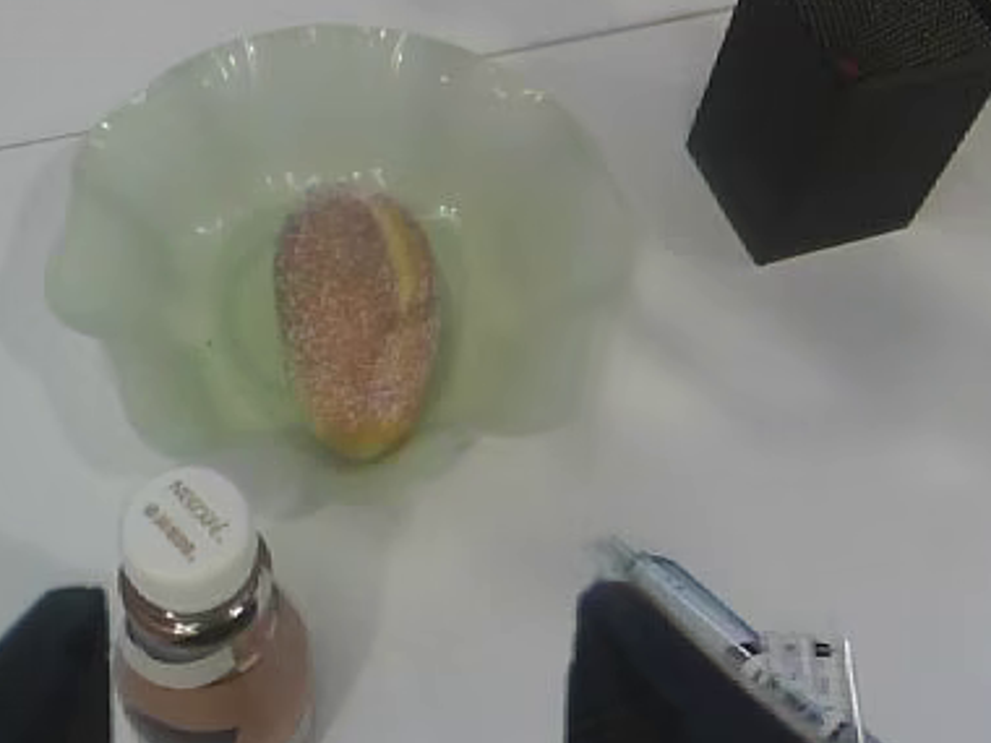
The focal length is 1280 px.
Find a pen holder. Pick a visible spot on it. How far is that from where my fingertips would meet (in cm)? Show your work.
Where the fingertips would meet: pixel (342, 677), depth ≈ 12.0 cm
Pen holder: pixel (864, 56), depth ≈ 45.6 cm
Ahead = object depth − fingertip depth = 45.6 − 12.0 = 33.6 cm
Right of the fingertips ≈ 19.0 cm
Down from the fingertips ≈ -13.2 cm
Straight-line distance = √(ahead² + right² + down²) = √(33.6² + 19.0² + (-13.2)²) = 40.8 cm
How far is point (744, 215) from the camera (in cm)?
54.0
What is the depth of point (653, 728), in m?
0.094
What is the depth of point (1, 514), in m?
0.479
